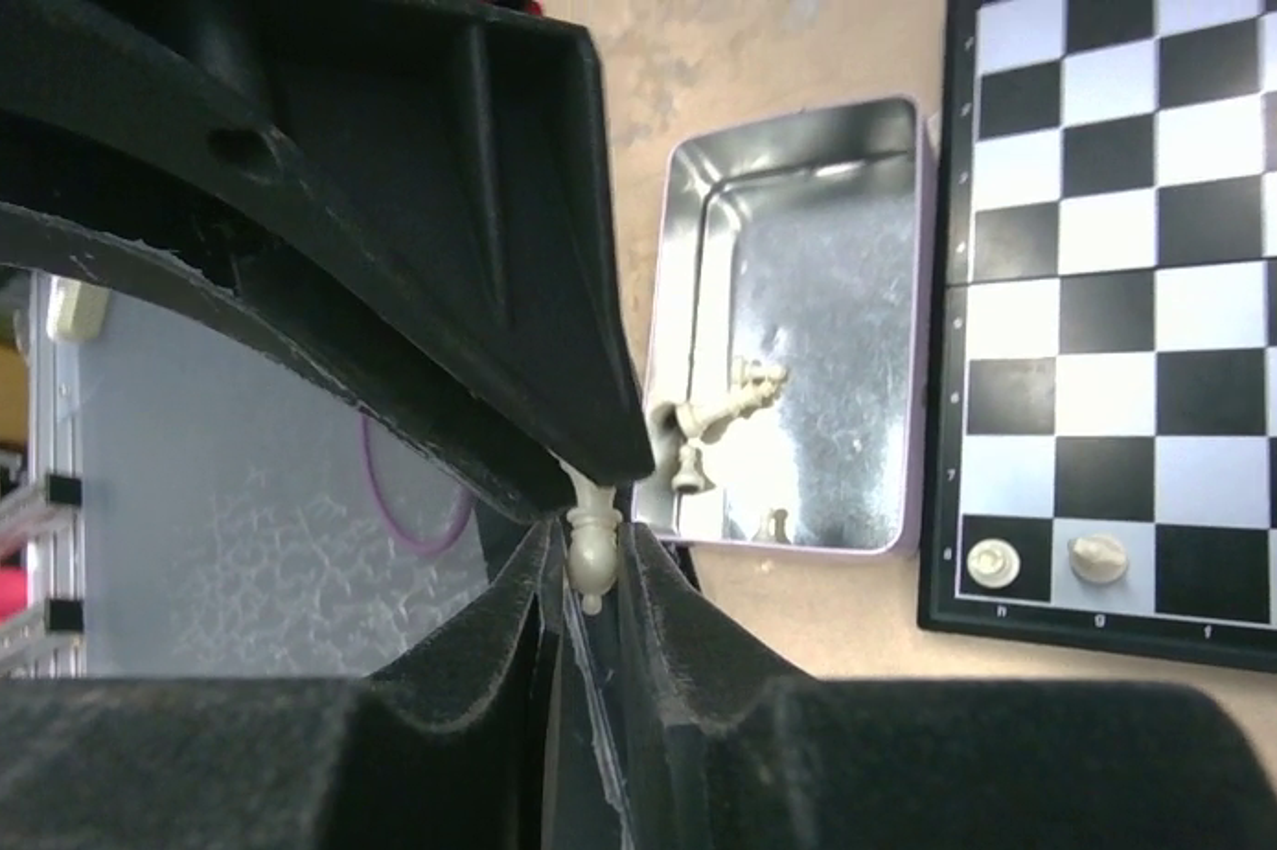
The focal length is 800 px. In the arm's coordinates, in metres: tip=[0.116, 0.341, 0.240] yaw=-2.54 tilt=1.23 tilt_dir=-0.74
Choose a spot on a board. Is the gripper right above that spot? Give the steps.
Board: pixel (1149, 317)
Where the gripper would land: (879, 612)
Offset right in the image ~ 0.111 m
Offset up in the image ~ 0.101 m
Image right, in the arm's axes = (cos(yaw), sin(yaw)) = (cos(-2.54), sin(-2.54)) = (-0.824, -0.566)
Image up, in the arm's axes = (-sin(yaw), cos(yaw)) = (0.566, -0.824)
Move = offset right * image right + offset up * image up = 0.111 * (-0.824, -0.566) + 0.101 * (0.566, -0.824) = (-0.034, -0.146) m
Goal = tip + move = (0.116, 0.341) + (-0.034, -0.146) = (0.082, 0.195) m
Length of the move = sqrt((-0.034)**2 + (-0.146)**2) = 0.150 m
Lined up (within 0.02 m)? 0.150 >= 0.02, so no
